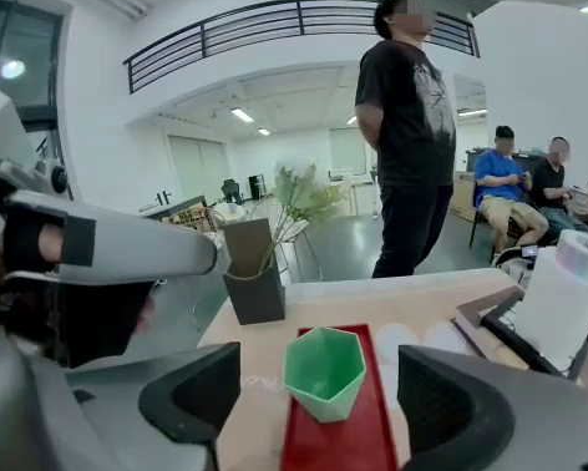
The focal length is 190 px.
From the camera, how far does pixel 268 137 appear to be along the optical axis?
4915 mm

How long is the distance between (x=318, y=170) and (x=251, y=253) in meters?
0.170

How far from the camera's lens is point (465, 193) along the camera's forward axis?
77.60 inches

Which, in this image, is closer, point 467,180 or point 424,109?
point 424,109

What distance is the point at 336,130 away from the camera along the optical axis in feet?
15.043

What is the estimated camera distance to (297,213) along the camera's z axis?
30.2cm

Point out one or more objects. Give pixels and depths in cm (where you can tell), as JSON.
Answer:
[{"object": "person", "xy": [409, 137], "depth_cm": 54.3}, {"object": "red tray", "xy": [341, 455]}, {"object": "green faceted cup", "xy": [328, 371], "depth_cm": 16.3}, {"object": "white roll", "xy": [567, 295]}, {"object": "brown vase", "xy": [252, 277]}]

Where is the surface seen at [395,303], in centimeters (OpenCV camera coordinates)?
(17.2, 11.6, 27.9)

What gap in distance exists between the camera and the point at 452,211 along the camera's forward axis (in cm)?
228.2

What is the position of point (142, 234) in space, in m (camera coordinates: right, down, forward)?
(-0.066, -0.001, 0.071)

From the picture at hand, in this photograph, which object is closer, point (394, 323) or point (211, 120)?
point (394, 323)

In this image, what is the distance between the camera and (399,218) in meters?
0.632

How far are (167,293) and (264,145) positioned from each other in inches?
176.60

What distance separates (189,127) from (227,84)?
1749mm

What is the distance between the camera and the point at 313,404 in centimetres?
11.0

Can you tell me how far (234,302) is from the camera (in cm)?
28.8

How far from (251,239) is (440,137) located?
72.9 cm

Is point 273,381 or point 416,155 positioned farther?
point 416,155
